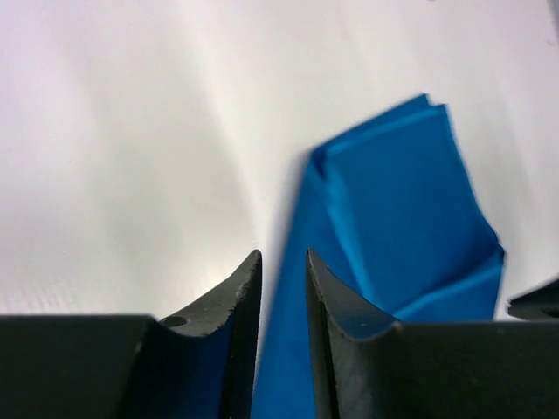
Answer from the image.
Tell me the distance from the viewpoint to point column 288, row 243. In cm, please. Return JSON. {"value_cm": 25.9}
How far back from the lens is point column 515, row 191 (cm)? Return JSON. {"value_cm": 41.5}
If I'm looking through this camera, how far away is point column 355, row 89 (cm)? Return JSON. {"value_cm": 30.5}
Identify the one closer to the camera: point column 346, row 33 or point column 185, row 244. Return JSON. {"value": "point column 185, row 244"}
